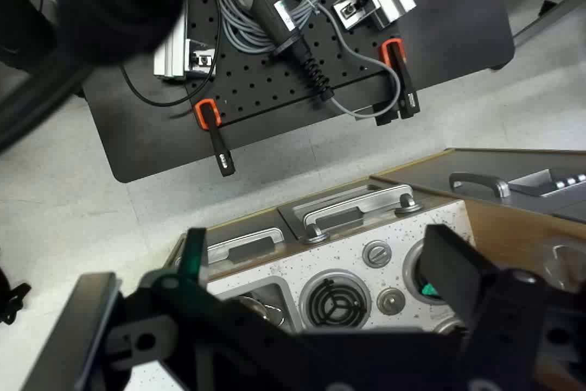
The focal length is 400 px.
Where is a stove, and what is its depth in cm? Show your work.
Location: (336, 296)
Opposite edges: (300, 298), (370, 298)
Size in the image = 370 - 300 = 70 px
True size ≈ 13.1 cm
Depth = focal length · true size / size in the image = 400 · 13.1 / 70 = 74.9 cm
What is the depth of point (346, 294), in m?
0.75
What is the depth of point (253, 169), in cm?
127.0
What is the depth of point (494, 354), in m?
0.08
